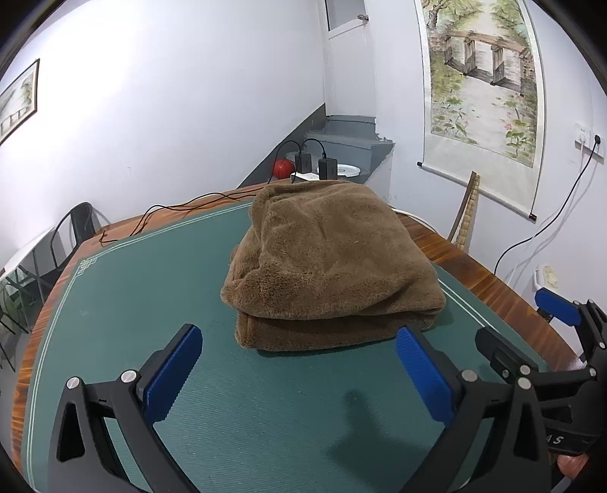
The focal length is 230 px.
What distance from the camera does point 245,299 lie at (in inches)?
8.21

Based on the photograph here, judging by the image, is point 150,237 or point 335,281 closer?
point 335,281

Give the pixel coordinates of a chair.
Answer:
(79, 224)

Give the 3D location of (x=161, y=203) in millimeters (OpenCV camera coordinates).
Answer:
(-1224, -490, 1780)

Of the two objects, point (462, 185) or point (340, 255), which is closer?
point (340, 255)

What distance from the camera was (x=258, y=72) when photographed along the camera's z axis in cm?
154.2

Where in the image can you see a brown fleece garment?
[330, 261]

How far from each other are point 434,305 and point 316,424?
0.535ft

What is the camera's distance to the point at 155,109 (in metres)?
1.346

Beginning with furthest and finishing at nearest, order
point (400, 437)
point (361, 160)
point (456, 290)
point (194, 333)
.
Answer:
point (361, 160) → point (456, 290) → point (400, 437) → point (194, 333)

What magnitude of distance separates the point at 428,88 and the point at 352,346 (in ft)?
4.745

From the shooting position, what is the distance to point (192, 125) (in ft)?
5.165

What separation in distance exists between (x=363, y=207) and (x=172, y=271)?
1.118 ft

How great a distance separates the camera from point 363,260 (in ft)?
0.738

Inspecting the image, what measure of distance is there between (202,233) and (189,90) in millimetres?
1739

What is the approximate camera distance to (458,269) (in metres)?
0.342

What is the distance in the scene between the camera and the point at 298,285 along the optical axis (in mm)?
203

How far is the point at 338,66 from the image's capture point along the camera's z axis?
1.568 meters

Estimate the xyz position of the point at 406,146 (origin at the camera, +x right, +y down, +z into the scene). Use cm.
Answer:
(71.0, -74.5, 129.6)

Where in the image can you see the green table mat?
[151, 296]
